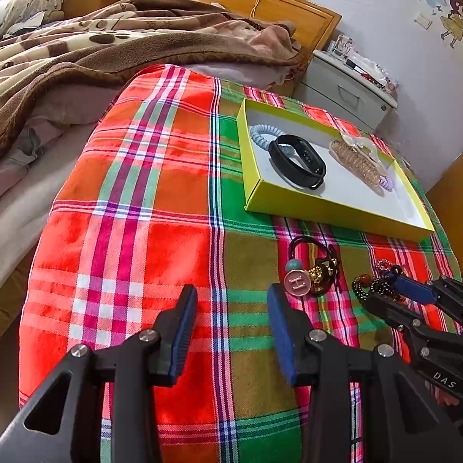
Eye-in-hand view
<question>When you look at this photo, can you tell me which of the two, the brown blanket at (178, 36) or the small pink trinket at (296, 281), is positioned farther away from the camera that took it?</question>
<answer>the brown blanket</answer>
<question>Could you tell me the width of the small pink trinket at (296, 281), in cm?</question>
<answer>2.0 cm</answer>
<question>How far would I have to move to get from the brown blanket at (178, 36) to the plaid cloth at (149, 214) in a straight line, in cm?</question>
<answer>49.4 cm</answer>
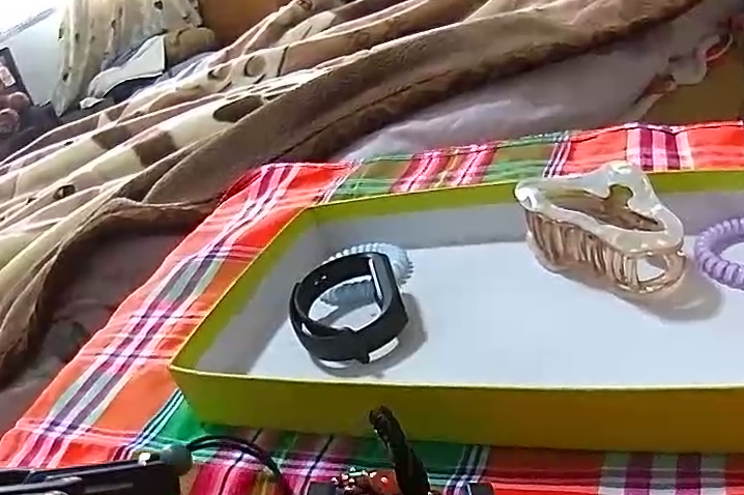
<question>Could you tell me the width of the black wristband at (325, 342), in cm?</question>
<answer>5.3 cm</answer>
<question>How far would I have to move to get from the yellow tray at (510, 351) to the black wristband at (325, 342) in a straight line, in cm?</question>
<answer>8.1 cm</answer>
